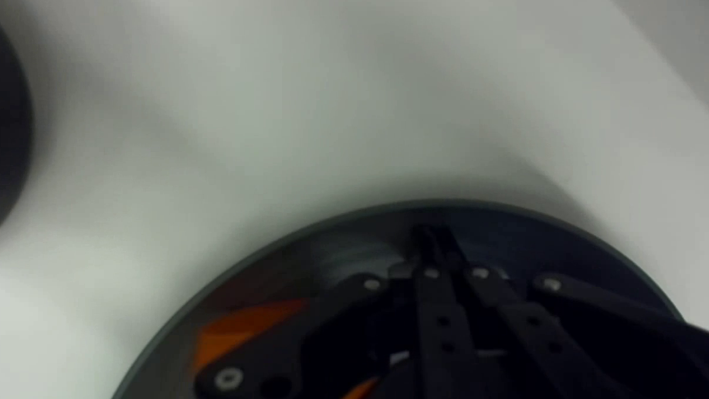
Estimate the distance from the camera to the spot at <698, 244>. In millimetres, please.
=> Depth: 206 millimetres.
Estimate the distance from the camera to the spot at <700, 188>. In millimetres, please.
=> Depth: 201 millimetres.
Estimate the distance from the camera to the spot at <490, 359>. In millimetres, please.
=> Depth: 95 millimetres.
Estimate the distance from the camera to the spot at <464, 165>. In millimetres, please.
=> Depth: 185 millimetres.
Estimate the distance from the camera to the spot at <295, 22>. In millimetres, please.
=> Depth: 169 millimetres.
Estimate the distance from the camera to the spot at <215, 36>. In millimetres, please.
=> Depth: 165 millimetres.
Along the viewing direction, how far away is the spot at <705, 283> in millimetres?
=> Its depth is about 210 millimetres.
